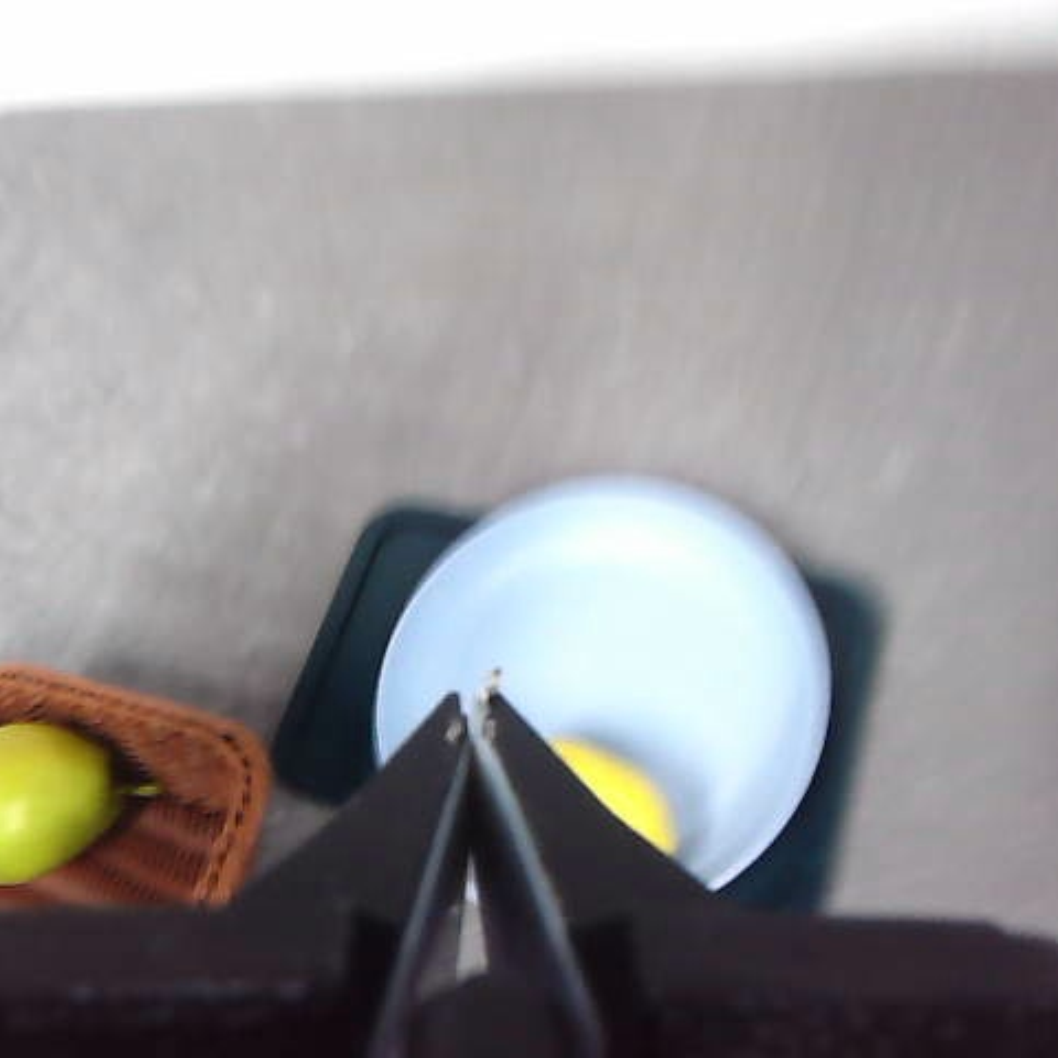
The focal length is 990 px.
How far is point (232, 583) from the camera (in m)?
0.561
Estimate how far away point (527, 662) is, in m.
0.469
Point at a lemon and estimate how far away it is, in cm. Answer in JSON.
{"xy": [620, 783], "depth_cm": 38.4}
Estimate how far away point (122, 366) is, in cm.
67.7
